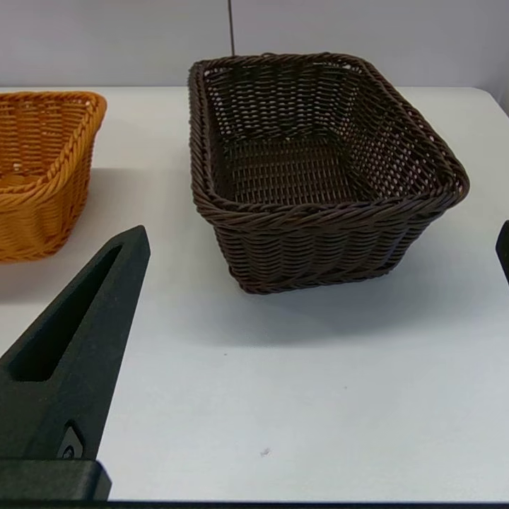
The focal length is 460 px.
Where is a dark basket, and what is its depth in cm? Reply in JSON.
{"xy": [327, 174], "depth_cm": 48.6}
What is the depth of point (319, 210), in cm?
28.7
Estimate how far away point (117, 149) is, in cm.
55.4
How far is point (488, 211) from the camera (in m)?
0.444
